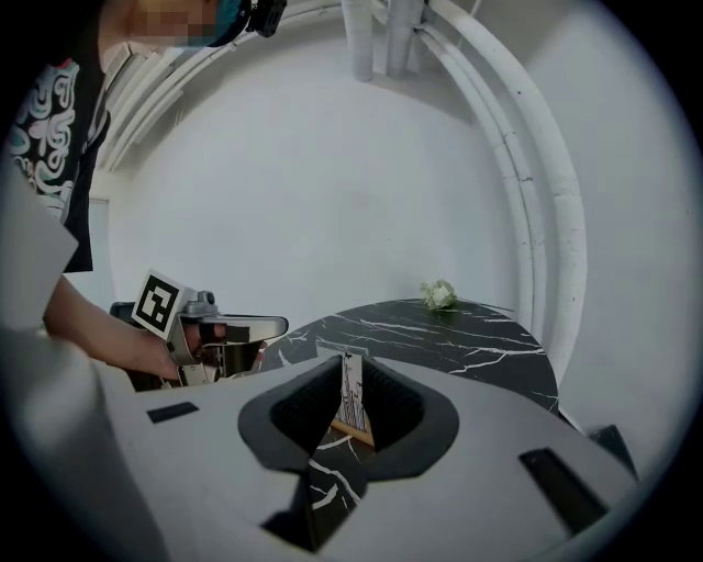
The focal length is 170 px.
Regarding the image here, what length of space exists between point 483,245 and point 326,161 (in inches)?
33.91

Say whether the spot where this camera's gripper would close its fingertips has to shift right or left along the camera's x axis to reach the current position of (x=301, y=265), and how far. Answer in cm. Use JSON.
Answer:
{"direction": "left", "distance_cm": 23.7}

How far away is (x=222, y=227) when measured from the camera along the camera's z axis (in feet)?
2.643

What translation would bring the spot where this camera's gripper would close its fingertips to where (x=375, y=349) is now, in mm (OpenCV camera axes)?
(68, 134, 305)

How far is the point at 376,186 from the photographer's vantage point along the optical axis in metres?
0.702

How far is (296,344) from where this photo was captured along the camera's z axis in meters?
0.551

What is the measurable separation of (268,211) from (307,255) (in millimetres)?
315

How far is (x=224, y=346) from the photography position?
0.193 m

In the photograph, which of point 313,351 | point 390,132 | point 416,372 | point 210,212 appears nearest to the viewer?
point 416,372

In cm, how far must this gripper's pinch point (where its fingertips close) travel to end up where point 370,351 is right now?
33.4

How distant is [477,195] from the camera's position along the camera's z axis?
64.1cm

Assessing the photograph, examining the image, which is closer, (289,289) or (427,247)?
(427,247)

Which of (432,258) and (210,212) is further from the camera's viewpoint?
(210,212)

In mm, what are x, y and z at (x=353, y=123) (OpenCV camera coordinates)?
(8, -786, 661)

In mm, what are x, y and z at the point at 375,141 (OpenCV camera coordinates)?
(114, -666, 667)

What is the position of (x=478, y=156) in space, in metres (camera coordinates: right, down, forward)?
(0.643, -0.619, 0.605)

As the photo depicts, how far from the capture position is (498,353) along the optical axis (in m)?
0.249

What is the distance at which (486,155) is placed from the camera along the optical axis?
1.946 ft

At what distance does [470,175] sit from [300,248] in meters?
0.916

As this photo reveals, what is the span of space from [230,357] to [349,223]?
67.6cm

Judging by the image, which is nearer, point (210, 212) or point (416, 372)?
point (416, 372)

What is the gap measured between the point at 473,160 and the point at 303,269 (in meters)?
1.021

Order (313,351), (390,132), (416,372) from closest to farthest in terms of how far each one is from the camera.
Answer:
1. (416,372)
2. (313,351)
3. (390,132)

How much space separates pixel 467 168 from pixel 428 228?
15.25 inches

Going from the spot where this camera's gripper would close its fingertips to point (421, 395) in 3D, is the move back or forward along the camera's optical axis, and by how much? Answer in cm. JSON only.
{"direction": "back", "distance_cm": 4.6}

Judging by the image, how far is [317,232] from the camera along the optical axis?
2.488 ft

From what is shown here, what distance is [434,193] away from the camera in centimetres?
67.2
